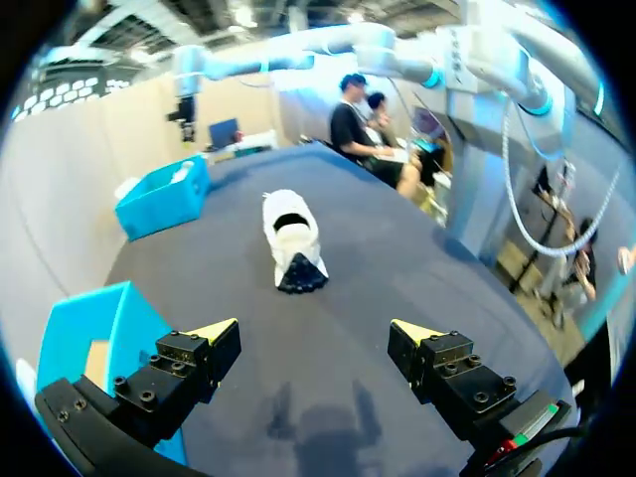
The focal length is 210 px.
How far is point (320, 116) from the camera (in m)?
2.090
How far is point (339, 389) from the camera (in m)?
0.228
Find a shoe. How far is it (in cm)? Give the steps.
Position in the image: (293, 243)
Endpoints: (269, 246), (318, 235)
Apparent size = sqrt((318 - 269)^2 + (246 - 235)^2) = 50 px
True size ≈ 8.1 cm
Depth = focal length * true size / apparent size = 210 * 8.1 / 50 = 34.0 cm
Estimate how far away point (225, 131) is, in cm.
162.9
